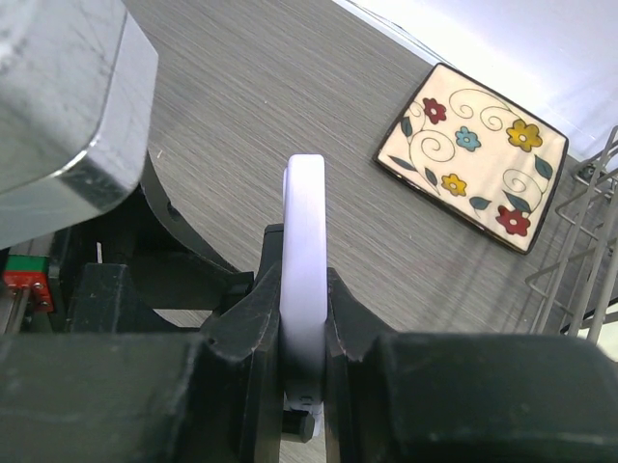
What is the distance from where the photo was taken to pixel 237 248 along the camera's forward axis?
386mm

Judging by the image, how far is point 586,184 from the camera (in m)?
0.49

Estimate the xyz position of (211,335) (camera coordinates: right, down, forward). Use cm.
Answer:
(-2.1, 2.2, 7.9)

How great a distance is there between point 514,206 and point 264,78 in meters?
0.35

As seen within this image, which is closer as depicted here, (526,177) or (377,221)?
(377,221)

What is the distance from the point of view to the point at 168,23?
493 millimetres

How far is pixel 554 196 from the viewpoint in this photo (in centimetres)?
48.3

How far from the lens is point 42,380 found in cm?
3.1

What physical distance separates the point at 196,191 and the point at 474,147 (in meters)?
0.35

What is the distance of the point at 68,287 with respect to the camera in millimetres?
95

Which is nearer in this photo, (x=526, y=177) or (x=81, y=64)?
(x=81, y=64)

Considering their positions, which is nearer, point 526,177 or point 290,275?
point 290,275

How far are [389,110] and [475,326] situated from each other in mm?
288

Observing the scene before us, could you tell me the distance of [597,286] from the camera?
440 millimetres

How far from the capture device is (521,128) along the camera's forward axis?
0.51m

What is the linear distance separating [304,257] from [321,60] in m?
0.48

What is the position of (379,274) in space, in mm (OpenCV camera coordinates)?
(73, 46, 403)
